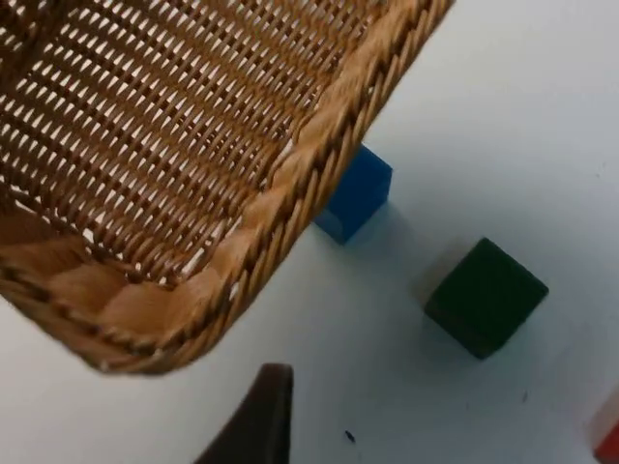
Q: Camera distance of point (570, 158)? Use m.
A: About 0.425 m
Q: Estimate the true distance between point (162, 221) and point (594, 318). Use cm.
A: About 28.2 cm
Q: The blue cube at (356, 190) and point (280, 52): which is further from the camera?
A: The blue cube at (356, 190)
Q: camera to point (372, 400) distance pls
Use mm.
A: About 378 mm
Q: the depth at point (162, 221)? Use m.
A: About 0.296 m
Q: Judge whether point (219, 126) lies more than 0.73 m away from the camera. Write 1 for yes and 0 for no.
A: 0
